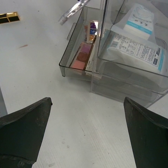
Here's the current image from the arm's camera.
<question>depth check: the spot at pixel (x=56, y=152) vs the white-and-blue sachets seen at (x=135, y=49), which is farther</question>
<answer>the spot at pixel (x=56, y=152)</answer>
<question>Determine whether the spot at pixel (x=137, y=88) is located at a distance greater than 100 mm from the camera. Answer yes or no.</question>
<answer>yes</answer>
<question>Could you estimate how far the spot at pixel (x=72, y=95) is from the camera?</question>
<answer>400 mm</answer>
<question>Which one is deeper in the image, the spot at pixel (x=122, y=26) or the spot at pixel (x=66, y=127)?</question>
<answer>the spot at pixel (x=66, y=127)</answer>
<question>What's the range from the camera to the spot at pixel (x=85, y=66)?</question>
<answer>361 mm</answer>
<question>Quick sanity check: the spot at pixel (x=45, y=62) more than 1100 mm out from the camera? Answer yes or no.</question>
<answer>no</answer>
